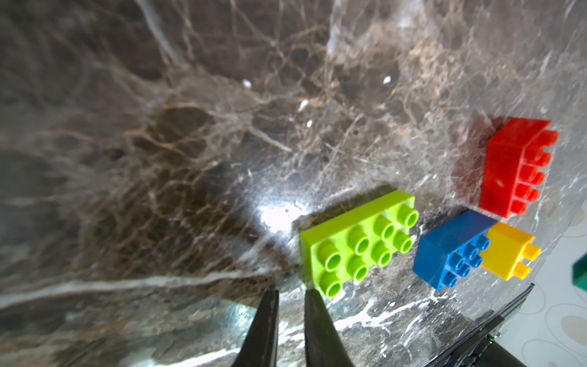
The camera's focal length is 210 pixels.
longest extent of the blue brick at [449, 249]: 7.1 centimeters
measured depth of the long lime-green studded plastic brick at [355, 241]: 9.0 centimeters
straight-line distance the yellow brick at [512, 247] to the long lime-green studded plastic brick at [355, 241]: 13.3 centimeters
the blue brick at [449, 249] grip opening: 3.7 centimeters
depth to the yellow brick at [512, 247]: 13.9 centimeters
